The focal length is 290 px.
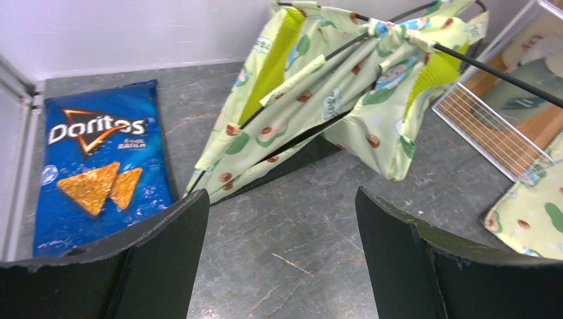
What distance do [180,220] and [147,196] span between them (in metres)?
0.339

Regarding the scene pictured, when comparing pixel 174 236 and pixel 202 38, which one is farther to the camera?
pixel 202 38

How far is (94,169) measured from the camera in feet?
1.321

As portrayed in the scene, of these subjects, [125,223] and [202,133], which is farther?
[202,133]

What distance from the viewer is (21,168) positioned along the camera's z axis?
459 mm

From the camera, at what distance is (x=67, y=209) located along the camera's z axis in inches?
14.70

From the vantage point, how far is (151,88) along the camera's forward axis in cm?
50.2

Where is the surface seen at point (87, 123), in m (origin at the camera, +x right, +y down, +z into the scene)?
(-0.296, -0.054, 0.425)

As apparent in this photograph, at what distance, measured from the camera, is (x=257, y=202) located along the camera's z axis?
18.04 inches

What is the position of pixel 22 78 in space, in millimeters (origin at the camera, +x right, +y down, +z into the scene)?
(-464, -143, 501)

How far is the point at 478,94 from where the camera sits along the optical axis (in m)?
0.582

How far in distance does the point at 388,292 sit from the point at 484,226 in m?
0.482

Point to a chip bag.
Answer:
(93,166)

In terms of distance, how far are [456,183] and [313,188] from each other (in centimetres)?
25.9

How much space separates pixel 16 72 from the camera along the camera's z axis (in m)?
0.490

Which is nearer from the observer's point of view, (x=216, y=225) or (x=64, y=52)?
(x=216, y=225)

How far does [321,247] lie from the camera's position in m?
0.440

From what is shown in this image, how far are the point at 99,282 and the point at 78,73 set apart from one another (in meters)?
0.601
